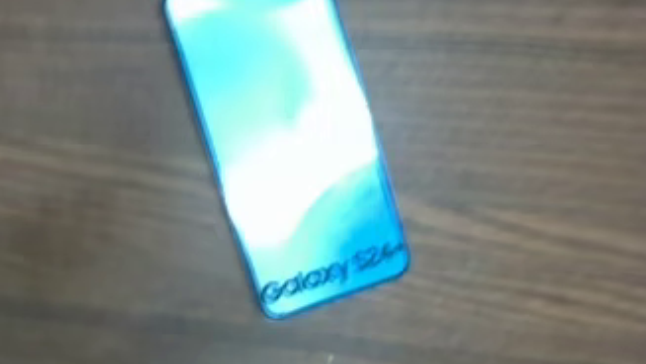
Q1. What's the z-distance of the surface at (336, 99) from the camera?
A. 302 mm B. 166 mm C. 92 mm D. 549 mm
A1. A

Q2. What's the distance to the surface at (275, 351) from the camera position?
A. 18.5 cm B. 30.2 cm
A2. B

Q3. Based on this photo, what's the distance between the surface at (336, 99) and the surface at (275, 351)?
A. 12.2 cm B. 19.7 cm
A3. A

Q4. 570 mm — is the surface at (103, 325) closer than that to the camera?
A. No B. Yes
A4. B

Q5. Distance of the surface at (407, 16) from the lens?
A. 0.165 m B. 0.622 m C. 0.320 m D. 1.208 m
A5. C

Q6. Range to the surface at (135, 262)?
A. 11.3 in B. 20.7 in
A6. A

